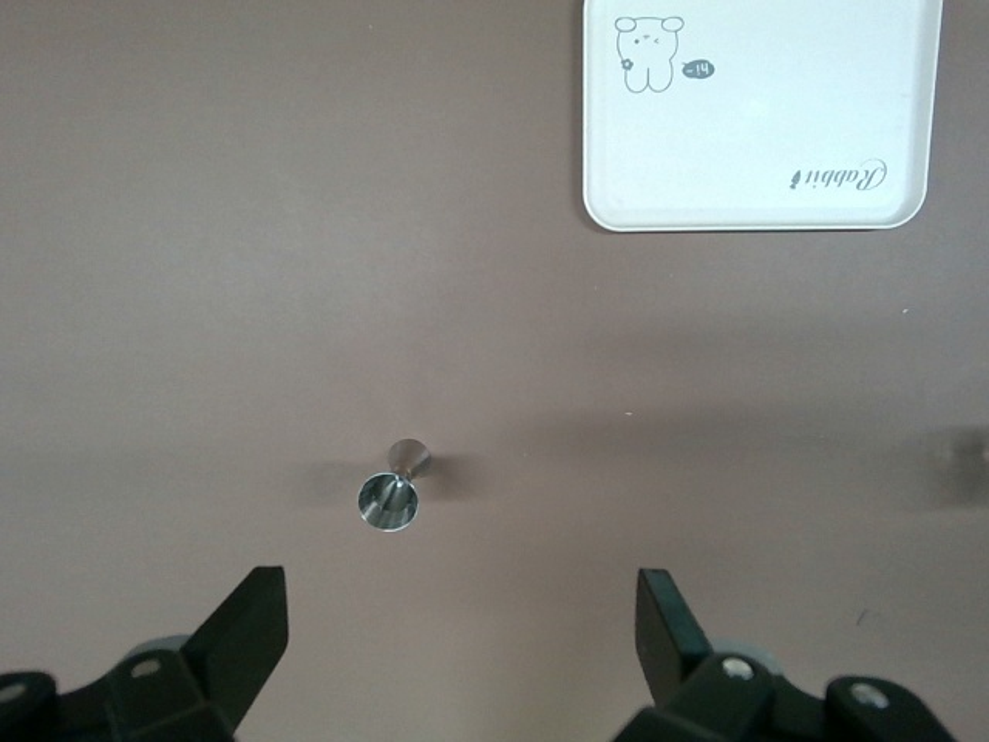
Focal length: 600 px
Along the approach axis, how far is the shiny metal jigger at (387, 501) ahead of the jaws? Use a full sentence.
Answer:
Depth-wise, along the approach, the shiny metal jigger at (387, 501) lies in front of the fingers by 30.5 centimetres.
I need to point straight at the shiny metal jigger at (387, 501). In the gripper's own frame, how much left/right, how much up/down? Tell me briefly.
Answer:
Move the gripper 7.9 centimetres left and 6.3 centimetres down.
